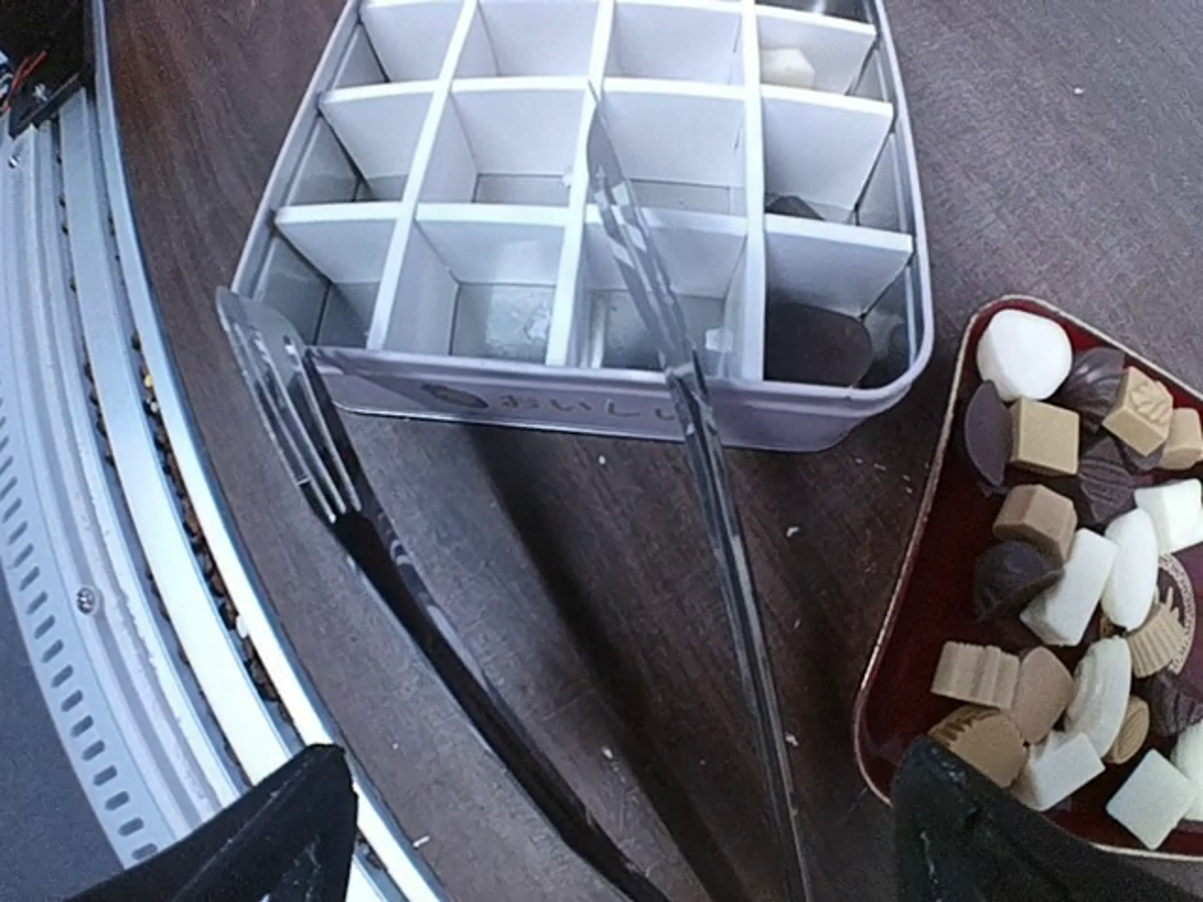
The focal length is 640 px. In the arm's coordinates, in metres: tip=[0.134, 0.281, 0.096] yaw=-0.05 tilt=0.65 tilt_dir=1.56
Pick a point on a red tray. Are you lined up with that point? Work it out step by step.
Red tray: pixel (929, 611)
Going straight down, the gripper lands at: (628, 702)
Gap right in the picture ≈ 0.093 m
Gap up in the picture ≈ 0.022 m
Picture right, in the arm's axes = (cos(yaw), sin(yaw)) = (cos(-0.05), sin(-0.05)) = (0.999, -0.050)
Picture up, in the arm's axes = (-sin(yaw), cos(yaw)) = (0.050, 0.999)
Move = gap right × picture right + gap up × picture up = 0.093 × (0.999, -0.050) + 0.022 × (0.050, 0.999) = (0.094, 0.017) m
New position = tip + move = (0.134, 0.281) + (0.094, 0.017) = (0.228, 0.298) m
Distance to move = √(0.094² + 0.017²) = 0.096 m
Lined up (within 0.02 m)? 0.096 ≥ 0.02, so no
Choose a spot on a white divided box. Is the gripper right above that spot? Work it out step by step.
White divided box: pixel (427, 245)
Going straight down, the gripper lands at: (628, 702)
Gap right in the picture ≈ -0.052 m
Gap up in the picture ≈ 0.127 m
Picture right, in the arm's axes = (cos(yaw), sin(yaw)) = (cos(-0.05), sin(-0.05)) = (0.999, -0.050)
Picture up, in the arm's axes = (-sin(yaw), cos(yaw)) = (0.050, 0.999)
Move = gap right × picture right + gap up × picture up = -0.052 × (0.999, -0.050) + 0.127 × (0.050, 0.999) = (-0.046, 0.129) m
New position = tip + move = (0.134, 0.281) + (-0.046, 0.129) = (0.088, 0.410) m
Distance to move = √((-0.046)² + 0.129²) = 0.137 m
Lined up (within 0.02 m)? 0.137 ≥ 0.02, so no
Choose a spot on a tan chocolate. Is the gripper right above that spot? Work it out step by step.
Tan chocolate: pixel (1138, 421)
Going straight down, the gripper lands at: (628, 702)
Gap right in the picture ≈ 0.168 m
Gap up in the picture ≈ 0.072 m
Picture right, in the arm's axes = (cos(yaw), sin(yaw)) = (cos(-0.05), sin(-0.05)) = (0.999, -0.050)
Picture up, in the arm's axes = (-sin(yaw), cos(yaw)) = (0.050, 0.999)
Move = gap right × picture right + gap up × picture up = 0.168 × (0.999, -0.050) + 0.072 × (0.050, 0.999) = (0.171, 0.064) m
New position = tip + move = (0.134, 0.281) + (0.171, 0.064) = (0.305, 0.345) m
Distance to move = √(0.171² + 0.064²) = 0.183 m
Lined up (within 0.02 m)? 0.183 ≥ 0.02, so no
